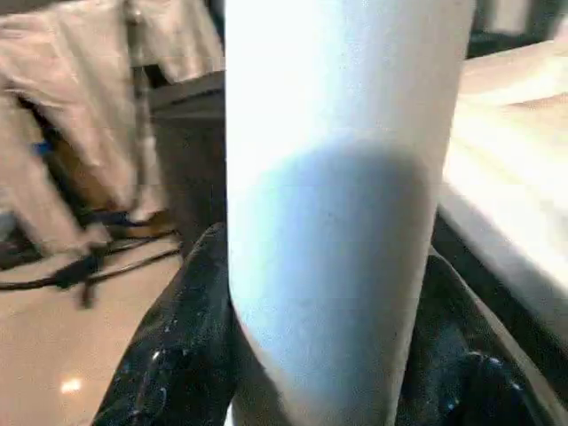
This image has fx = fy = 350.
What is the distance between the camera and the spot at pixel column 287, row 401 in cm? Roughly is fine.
7

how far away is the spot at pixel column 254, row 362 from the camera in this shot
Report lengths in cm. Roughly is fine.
7

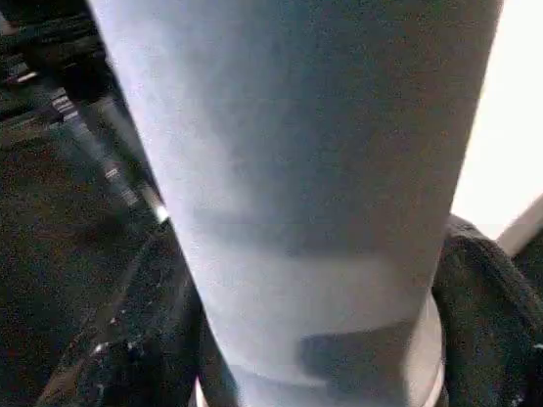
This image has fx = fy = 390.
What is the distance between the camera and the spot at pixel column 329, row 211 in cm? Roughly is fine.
5

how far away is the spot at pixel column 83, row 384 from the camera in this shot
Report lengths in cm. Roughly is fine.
5

